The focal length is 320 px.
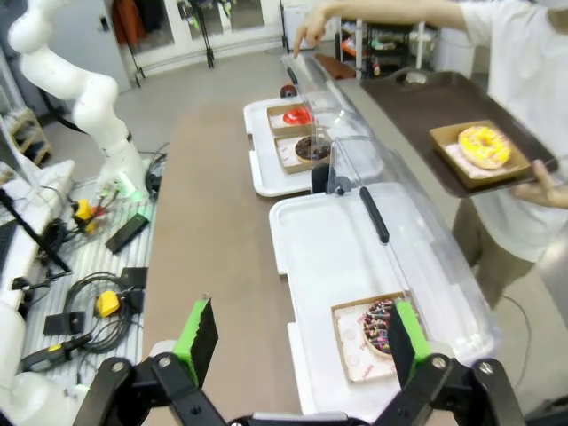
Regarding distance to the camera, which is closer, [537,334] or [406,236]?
[406,236]

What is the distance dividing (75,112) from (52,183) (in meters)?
0.469

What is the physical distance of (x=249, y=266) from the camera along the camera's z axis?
0.608 meters

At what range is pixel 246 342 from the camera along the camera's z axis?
50.6 centimetres

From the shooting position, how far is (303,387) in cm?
42.2

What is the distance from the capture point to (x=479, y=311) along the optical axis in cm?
45.1

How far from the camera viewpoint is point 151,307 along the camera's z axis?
1.863 feet

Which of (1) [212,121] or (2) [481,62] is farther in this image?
(2) [481,62]

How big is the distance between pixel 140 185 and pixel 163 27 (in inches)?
134.96

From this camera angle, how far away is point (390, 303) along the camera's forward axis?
0.479m

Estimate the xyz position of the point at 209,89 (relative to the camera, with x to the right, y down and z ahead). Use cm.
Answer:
(-77.7, -137.5, 312.7)

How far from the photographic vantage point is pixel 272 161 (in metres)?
0.804

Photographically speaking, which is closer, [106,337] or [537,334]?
[106,337]

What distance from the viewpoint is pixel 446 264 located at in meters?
0.528

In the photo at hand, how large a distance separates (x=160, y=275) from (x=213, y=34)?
12.617 ft

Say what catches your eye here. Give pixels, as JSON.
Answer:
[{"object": "sprinkled donut", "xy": [382, 324]}]

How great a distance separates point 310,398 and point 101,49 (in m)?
4.204

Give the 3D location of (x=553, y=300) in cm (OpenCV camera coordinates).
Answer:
(145.2, 43.3, 125.4)
